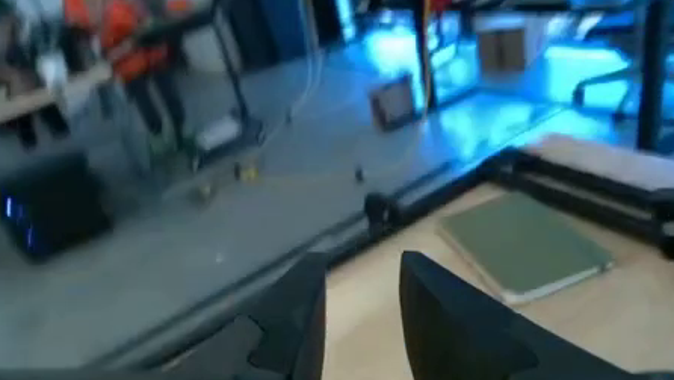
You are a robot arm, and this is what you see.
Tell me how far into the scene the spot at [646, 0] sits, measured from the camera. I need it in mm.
1875
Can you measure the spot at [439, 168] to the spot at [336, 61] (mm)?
2553
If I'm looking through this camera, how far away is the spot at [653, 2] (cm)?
201.2
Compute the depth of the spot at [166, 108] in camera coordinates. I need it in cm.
314.6
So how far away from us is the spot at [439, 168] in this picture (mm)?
2727
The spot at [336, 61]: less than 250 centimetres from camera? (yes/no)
No
